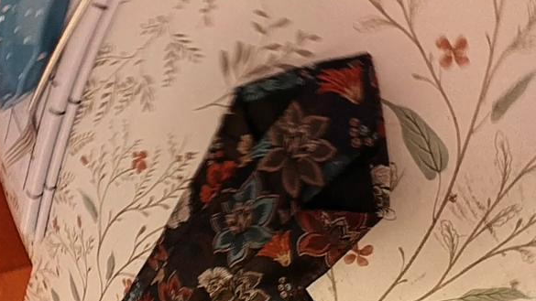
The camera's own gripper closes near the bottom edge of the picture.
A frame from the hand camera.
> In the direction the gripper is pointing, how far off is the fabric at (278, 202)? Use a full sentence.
Measured along the approach axis, the fingertips are short of the fabric at (278, 202) by 3.1 cm.
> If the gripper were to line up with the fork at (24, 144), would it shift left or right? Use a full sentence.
For alignment with the fork at (24, 144), the direction of travel is left.
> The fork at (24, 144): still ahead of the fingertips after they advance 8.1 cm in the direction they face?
Yes
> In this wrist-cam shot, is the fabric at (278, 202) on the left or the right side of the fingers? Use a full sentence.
Measured against the claw, the fabric at (278, 202) lies right.
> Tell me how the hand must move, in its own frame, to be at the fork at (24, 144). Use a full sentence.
Measured from the fingertips in the end effector's frame, the fork at (24, 144) lies 22.0 cm left, 3.0 cm down and 17.0 cm forward.
